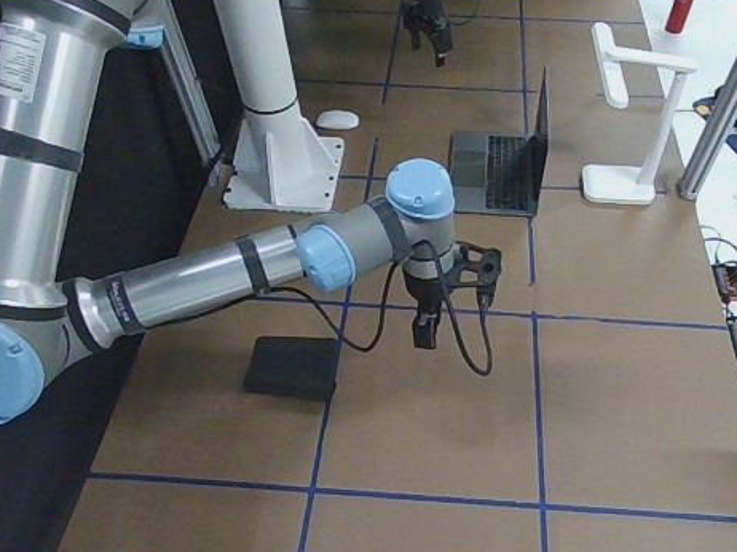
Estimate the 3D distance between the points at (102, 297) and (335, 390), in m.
0.50
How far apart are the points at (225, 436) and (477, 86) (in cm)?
120.9
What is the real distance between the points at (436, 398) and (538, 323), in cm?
27.9
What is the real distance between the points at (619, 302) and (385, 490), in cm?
63.7
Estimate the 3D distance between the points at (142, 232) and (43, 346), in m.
0.86
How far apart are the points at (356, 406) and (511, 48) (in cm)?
130.1
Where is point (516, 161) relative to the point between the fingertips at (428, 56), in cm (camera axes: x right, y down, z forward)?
22.6, 20.4, 14.2
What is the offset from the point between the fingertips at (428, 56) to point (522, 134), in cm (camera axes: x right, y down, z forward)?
25.3, 11.4, 20.7
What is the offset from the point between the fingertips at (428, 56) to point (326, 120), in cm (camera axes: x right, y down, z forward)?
-27.4, 6.9, 22.7
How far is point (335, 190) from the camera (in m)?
1.44
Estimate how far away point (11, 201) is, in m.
0.55
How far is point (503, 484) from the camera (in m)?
1.03
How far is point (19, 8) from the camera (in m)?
0.52
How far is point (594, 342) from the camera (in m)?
1.20
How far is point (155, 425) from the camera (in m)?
1.09
